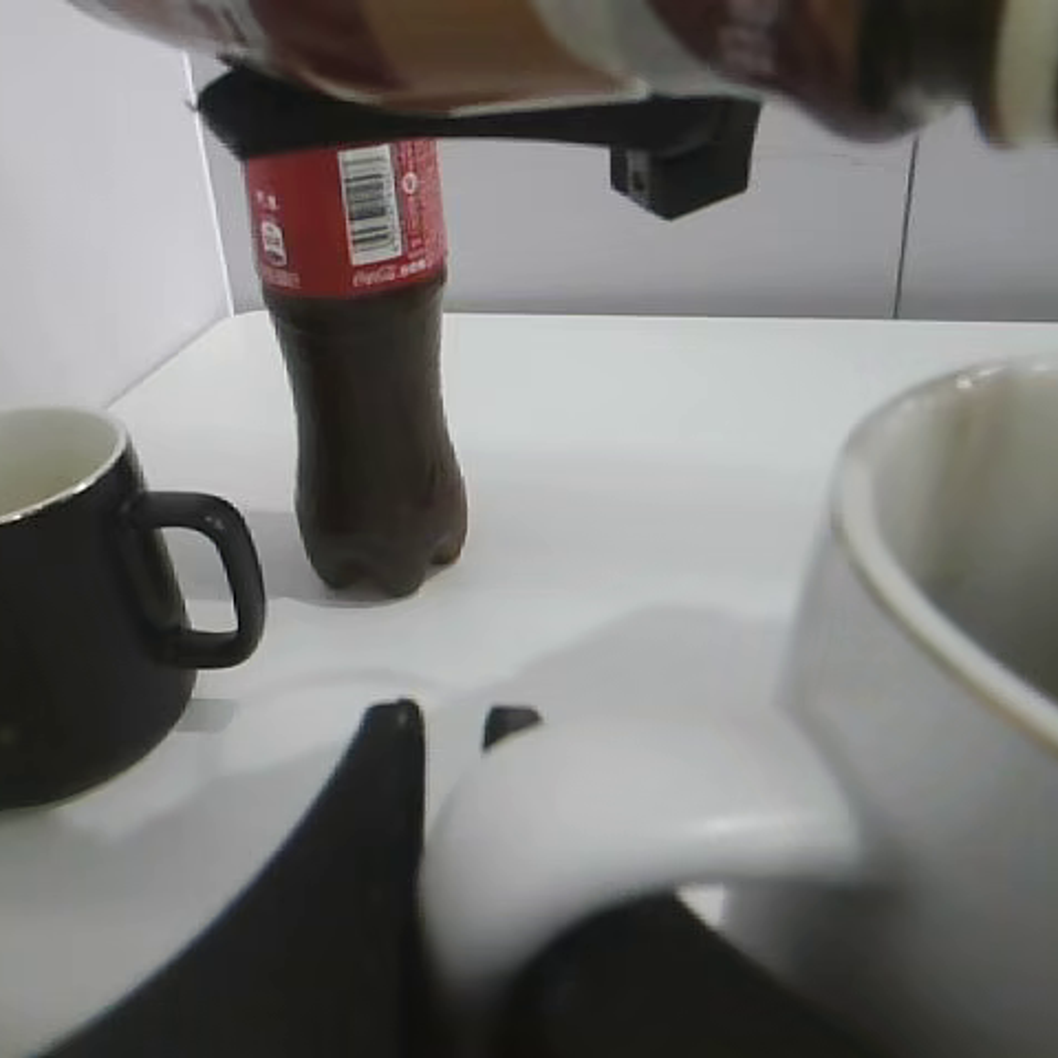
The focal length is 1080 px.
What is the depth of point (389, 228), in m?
0.321
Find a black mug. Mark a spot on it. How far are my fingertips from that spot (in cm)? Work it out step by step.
Where the fingertips would meet: pixel (450, 812), depth ≈ 12.0 cm
Black mug: pixel (5, 605), depth ≈ 27.9 cm
Ahead = object depth − fingertip depth = 27.9 − 12.0 = 15.9 cm
Right of the fingertips ≈ -11.0 cm
Down from the fingertips ≈ -0.6 cm
Distance = √(ahead² + right² + down²) = √(15.9² + (-11.0)² + (-0.6)²) = 19.3 cm
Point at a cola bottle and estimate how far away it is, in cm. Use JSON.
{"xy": [373, 373], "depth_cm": 34.1}
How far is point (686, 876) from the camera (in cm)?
7.2
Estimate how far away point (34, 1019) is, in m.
0.243
